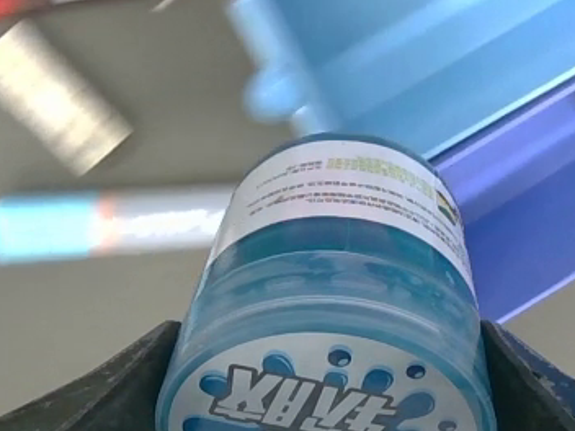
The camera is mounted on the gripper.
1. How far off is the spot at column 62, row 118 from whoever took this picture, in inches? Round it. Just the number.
10
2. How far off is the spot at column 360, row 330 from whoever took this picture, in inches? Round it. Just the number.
4
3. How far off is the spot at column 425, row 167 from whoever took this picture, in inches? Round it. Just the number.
6
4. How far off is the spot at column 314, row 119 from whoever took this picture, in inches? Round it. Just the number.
8
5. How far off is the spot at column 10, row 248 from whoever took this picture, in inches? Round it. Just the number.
10
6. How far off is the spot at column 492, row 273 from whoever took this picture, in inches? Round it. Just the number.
10
